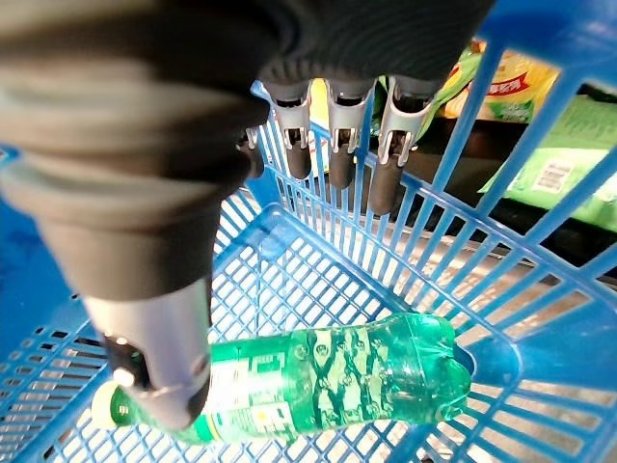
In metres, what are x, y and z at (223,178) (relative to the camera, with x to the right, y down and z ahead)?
(-0.014, -0.014, 0.061)

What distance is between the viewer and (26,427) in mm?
258

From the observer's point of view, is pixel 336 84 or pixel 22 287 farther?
pixel 22 287

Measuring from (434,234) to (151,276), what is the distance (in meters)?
0.17

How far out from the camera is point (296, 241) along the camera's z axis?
33.0cm

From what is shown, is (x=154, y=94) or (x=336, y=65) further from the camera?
(x=336, y=65)

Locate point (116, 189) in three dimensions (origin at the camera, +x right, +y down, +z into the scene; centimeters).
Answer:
(-3.1, -1.0, 5.3)

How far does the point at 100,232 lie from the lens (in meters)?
0.06

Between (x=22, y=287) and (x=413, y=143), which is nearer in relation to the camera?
(x=413, y=143)

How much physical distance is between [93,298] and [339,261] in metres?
0.26

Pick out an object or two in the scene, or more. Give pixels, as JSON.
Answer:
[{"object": "green bottle", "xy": [318, 378]}]

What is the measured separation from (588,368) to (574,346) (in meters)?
0.01

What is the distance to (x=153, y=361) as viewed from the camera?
0.07 meters

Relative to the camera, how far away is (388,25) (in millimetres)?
61

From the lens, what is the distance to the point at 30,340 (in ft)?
0.74

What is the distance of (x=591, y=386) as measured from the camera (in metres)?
0.16

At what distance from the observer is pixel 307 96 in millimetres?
140

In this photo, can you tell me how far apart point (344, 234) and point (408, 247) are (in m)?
0.07
